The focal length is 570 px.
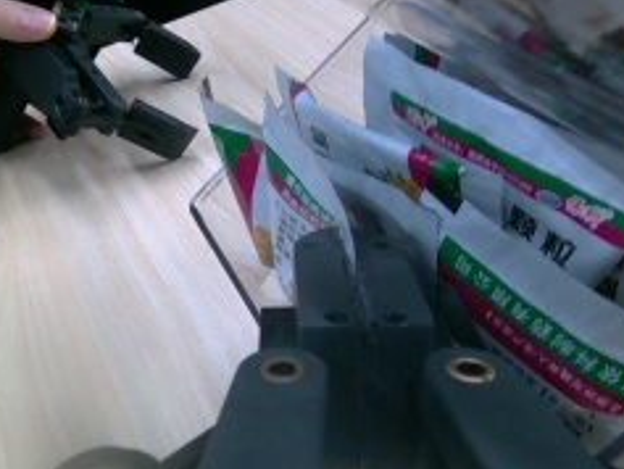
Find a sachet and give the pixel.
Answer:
(306, 198)

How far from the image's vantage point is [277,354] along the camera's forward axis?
73mm

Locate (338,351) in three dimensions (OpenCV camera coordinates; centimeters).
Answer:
(0.4, 1.7, 8.1)

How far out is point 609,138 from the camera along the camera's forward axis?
0.10 metres

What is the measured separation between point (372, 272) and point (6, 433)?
0.19 meters

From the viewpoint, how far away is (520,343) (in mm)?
121

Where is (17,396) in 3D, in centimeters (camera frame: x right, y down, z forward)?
(-12.1, 6.6, 22.8)

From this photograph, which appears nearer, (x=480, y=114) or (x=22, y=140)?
(x=480, y=114)

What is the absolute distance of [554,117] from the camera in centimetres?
10.6

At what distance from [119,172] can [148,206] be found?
4.1 cm

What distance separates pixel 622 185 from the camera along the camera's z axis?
101 mm

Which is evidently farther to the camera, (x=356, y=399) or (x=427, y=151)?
(x=427, y=151)

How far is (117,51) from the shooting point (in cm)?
44.4

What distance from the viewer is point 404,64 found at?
121 millimetres

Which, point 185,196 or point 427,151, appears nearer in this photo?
point 427,151

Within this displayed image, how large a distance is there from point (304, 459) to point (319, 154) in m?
0.11

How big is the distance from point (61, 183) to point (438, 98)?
27.3 centimetres

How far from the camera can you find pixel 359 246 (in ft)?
0.36
